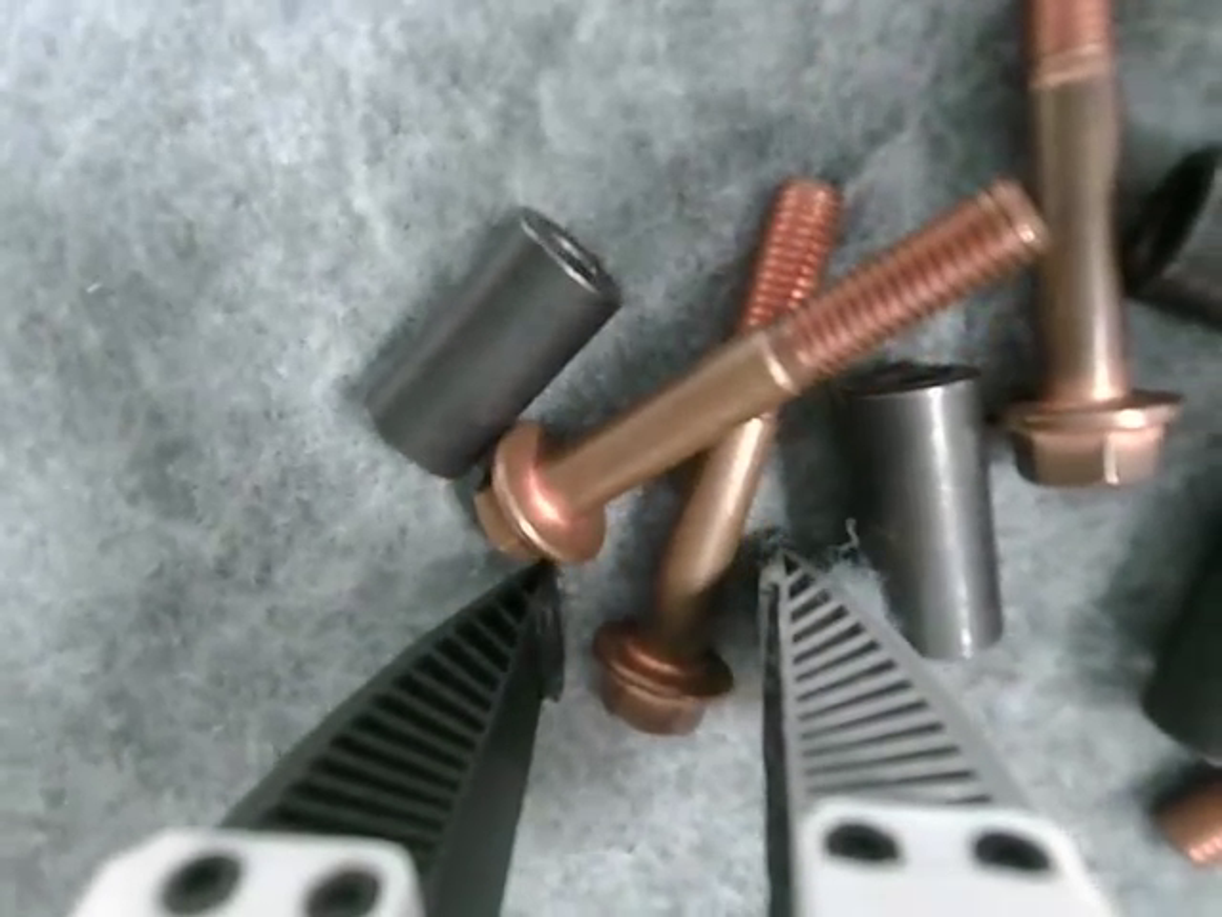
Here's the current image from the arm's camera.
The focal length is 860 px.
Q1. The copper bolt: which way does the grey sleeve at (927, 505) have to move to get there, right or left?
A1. left

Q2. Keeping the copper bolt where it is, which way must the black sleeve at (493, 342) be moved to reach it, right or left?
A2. right

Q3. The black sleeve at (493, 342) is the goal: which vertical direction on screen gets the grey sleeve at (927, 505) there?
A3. up

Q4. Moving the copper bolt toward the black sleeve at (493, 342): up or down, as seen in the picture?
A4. up

